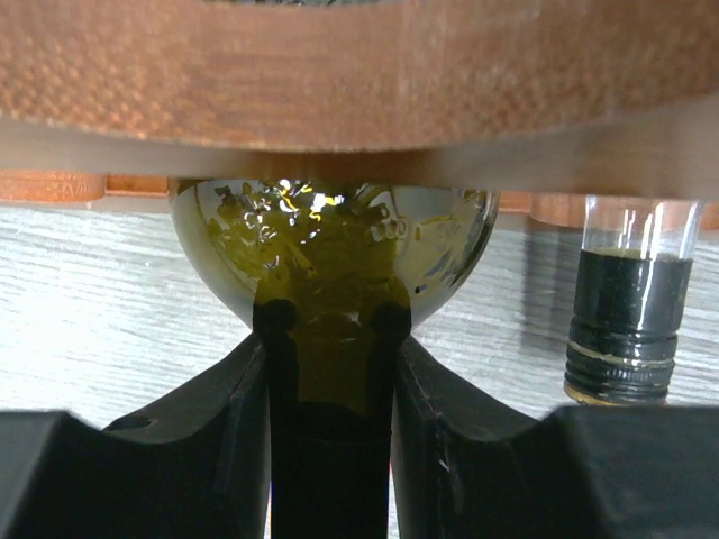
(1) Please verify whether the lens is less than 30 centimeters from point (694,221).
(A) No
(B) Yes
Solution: B
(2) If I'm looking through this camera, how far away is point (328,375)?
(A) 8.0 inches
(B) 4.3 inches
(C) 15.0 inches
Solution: B
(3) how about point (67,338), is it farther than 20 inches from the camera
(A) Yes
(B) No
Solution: B
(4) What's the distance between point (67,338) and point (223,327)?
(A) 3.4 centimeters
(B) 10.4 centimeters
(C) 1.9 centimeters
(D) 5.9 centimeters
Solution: D
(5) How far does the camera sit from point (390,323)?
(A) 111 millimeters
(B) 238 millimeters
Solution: A
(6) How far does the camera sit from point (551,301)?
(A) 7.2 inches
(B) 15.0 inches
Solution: A
